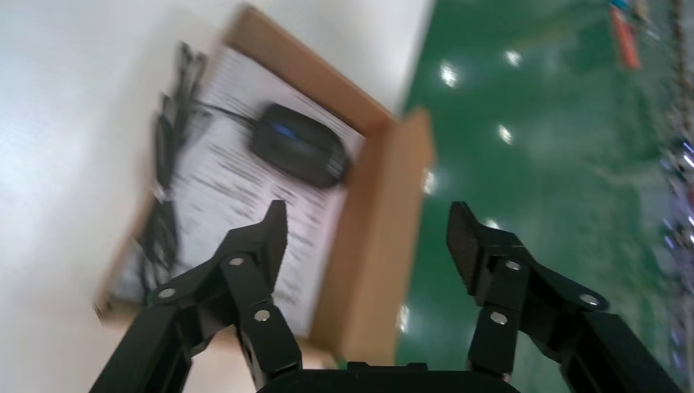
From the viewpoint of this photo, the mouse near (295,142) is 28.4 centimetres away.
The length of the mouse near (295,142) is about 8.5 centimetres.
Measured across, the mouse near (295,142) comes to 5.0 centimetres.
Going straight from the box near (358,243) to the mouse near (295,142) covers 9.6 centimetres.
